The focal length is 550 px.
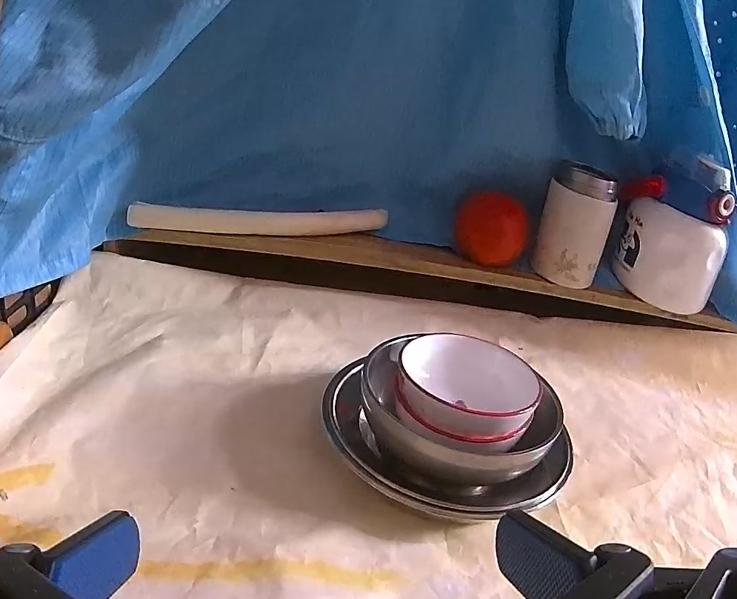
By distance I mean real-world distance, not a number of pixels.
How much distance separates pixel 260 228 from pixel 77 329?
179mm

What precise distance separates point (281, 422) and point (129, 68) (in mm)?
247

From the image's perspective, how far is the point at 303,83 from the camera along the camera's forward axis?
0.48m

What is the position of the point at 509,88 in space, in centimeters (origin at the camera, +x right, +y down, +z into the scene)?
(12.7, -19.1, 46.3)

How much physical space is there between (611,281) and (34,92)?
1.694ft

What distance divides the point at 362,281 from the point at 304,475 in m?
0.24

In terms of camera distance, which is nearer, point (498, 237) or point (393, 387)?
point (393, 387)

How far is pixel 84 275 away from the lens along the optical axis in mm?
458

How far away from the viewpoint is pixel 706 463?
1.255 feet

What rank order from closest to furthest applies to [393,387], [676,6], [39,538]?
[39,538], [393,387], [676,6]

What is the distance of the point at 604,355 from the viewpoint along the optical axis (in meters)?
0.51

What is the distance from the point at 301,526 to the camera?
272 mm

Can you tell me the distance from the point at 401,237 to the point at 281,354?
0.17 m

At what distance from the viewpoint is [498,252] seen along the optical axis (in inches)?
19.25

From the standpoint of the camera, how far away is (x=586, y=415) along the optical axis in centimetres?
42.3

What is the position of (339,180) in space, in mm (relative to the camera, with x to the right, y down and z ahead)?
(-26, -114, 524)

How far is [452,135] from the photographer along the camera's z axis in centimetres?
49.8

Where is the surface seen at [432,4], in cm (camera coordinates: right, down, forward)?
(6.2, -26.8, 45.1)

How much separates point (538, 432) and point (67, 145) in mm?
357

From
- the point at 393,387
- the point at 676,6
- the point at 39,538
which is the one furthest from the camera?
the point at 676,6

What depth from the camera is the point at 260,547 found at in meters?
0.25

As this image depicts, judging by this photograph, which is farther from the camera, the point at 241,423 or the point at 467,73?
the point at 467,73

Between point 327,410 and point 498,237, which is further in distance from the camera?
point 498,237
